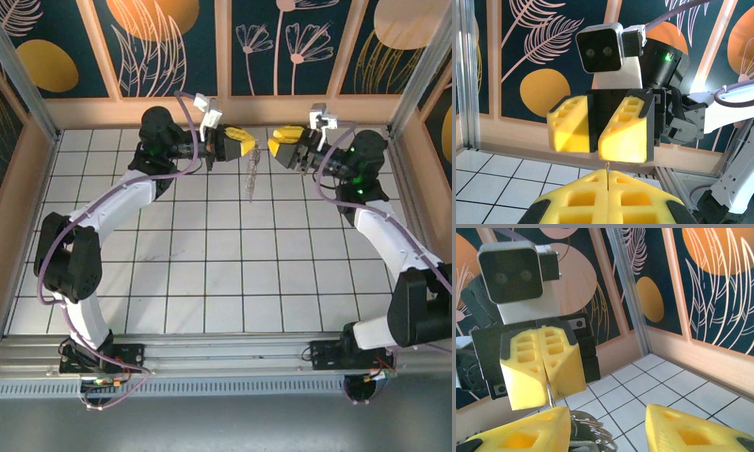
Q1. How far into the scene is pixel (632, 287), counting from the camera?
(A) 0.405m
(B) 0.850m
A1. B

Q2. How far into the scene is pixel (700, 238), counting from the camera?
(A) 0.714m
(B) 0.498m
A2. B

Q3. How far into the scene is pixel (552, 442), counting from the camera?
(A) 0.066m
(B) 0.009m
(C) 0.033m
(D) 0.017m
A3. A

